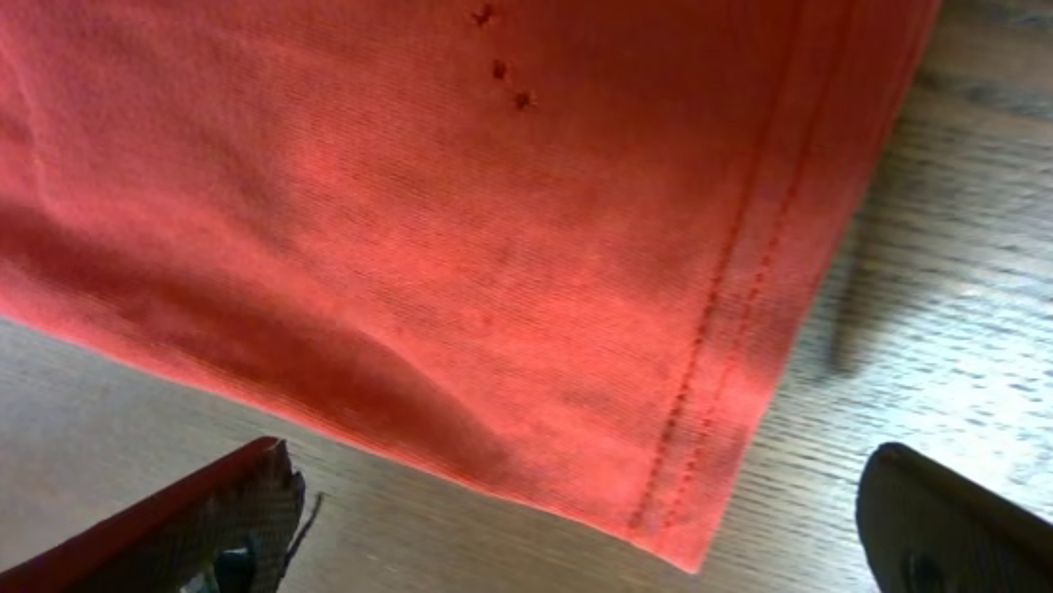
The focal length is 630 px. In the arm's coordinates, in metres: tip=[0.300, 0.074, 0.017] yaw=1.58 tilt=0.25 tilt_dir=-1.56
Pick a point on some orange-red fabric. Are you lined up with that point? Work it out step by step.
Orange-red fabric: pixel (422, 151)
Going straight down, the gripper lands at: (611, 374)
Offset right in the image ~ -0.035 m
Offset up in the image ~ 0.040 m
Image right, in the arm's axes = (cos(yaw), sin(yaw)) = (cos(1.58), sin(1.58)) = (-0.009, 1.000)
Image up, in the arm's axes = (-sin(yaw), cos(yaw)) = (-1.000, -0.009)
Move = offset right * image right + offset up * image up = -0.035 * (-0.009, 1.000) + 0.040 * (-1.000, -0.009) = (-0.040, -0.035) m
New position = tip + move = (0.300, 0.074) + (-0.040, -0.035) = (0.260, 0.039) m
Distance to move = sqrt((-0.040)**2 + (-0.035)**2) = 0.053 m
Lined up (within 0.02 m)? 0.053 >= 0.02, so no
